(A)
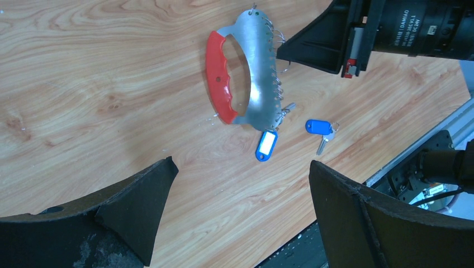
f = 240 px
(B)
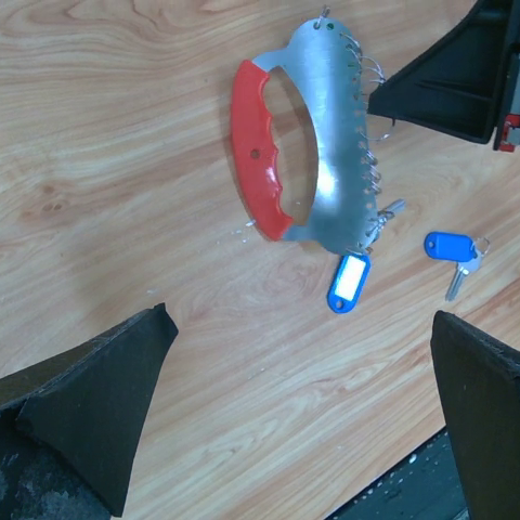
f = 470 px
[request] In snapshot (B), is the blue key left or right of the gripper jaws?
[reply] Right
